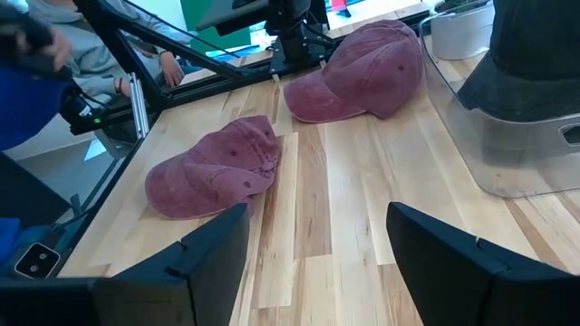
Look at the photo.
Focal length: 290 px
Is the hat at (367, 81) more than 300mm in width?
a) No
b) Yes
a
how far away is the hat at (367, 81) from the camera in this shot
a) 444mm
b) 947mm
a
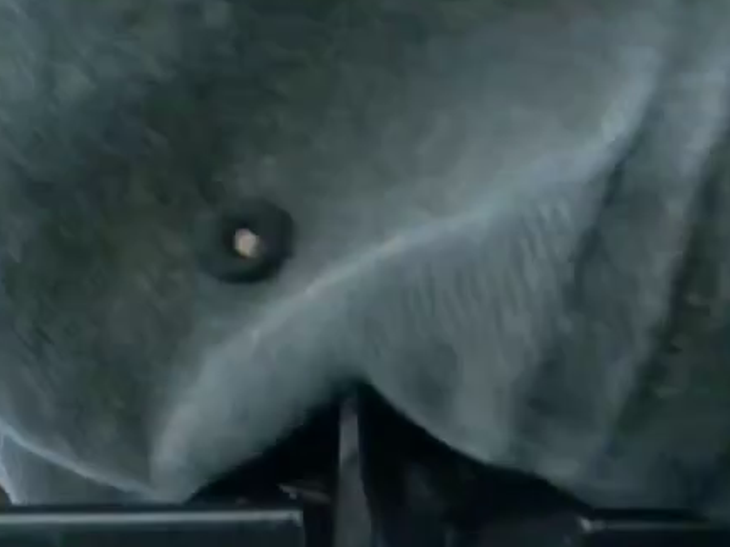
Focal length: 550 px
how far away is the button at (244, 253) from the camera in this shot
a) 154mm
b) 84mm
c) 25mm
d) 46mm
b
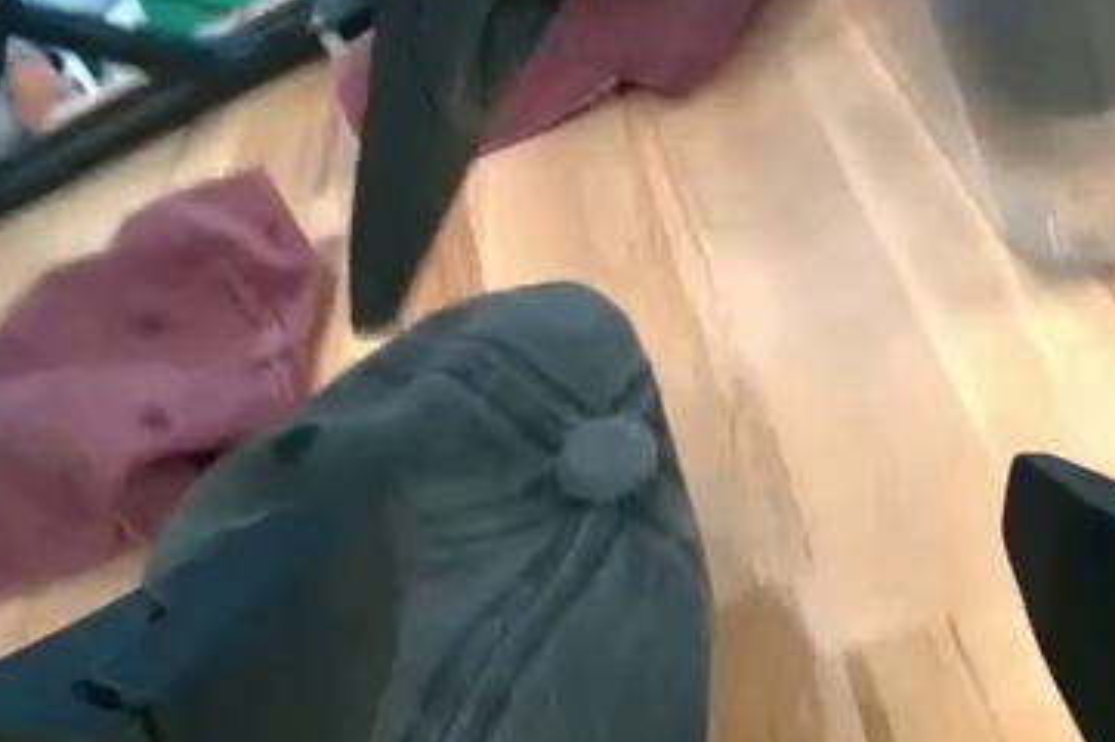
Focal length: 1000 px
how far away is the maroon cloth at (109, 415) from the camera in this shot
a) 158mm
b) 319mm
b
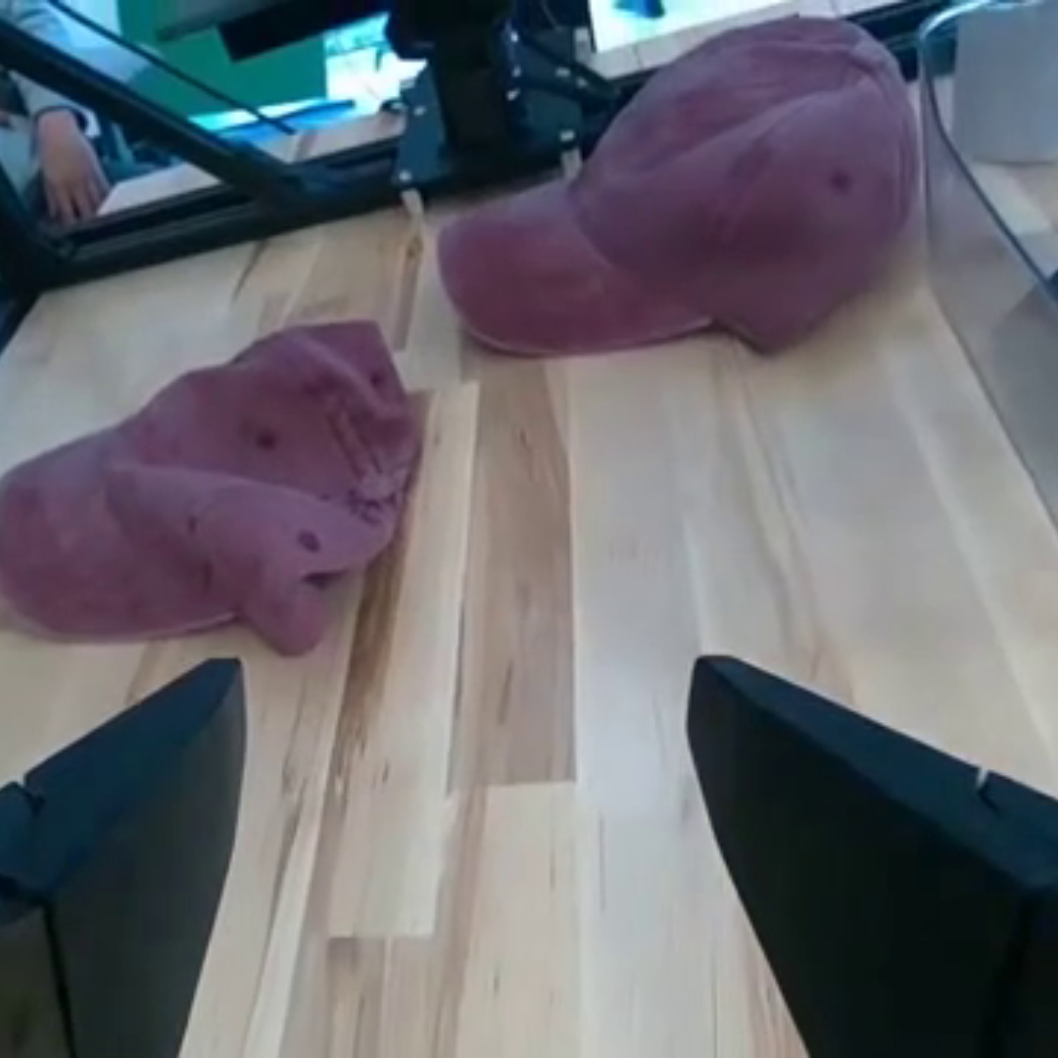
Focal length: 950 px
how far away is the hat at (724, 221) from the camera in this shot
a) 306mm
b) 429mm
b
